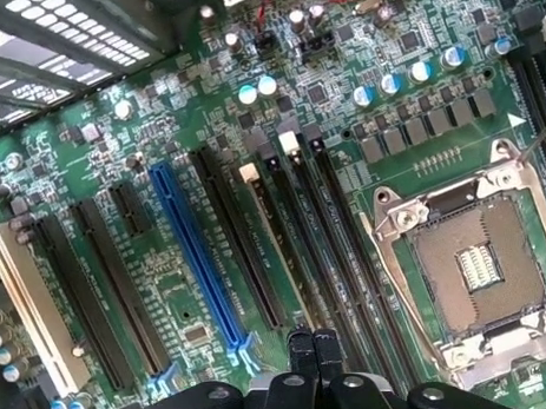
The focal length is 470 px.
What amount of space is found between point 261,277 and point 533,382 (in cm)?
13.8

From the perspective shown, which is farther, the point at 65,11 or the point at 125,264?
the point at 125,264

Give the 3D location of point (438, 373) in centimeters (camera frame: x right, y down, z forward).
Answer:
(7.8, 7.9, 21.5)

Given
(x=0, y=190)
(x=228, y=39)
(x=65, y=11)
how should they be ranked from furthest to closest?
(x=0, y=190)
(x=228, y=39)
(x=65, y=11)

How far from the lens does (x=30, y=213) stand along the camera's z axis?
0.721 ft

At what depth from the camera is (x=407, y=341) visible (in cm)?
21.5

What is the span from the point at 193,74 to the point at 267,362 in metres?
0.139

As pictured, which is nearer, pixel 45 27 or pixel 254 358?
pixel 45 27

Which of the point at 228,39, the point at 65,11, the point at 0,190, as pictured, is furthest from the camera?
the point at 0,190

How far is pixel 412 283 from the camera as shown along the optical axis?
0.695 ft

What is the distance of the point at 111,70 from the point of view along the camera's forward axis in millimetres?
195

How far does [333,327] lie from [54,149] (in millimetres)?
154

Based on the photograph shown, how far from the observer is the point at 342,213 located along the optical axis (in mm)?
205

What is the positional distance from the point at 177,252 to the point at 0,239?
0.078 metres

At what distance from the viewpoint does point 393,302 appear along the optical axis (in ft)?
0.701

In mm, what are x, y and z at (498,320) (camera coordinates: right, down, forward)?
(103, 53, 210)

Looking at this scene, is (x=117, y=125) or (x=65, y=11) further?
(x=117, y=125)

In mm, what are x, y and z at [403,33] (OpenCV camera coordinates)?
(57, -74, 201)

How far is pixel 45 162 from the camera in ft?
0.712

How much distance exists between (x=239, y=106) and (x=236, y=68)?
0.65 inches

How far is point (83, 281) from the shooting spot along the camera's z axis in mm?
219

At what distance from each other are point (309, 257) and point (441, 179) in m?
0.069

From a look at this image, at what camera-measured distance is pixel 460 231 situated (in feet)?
0.680
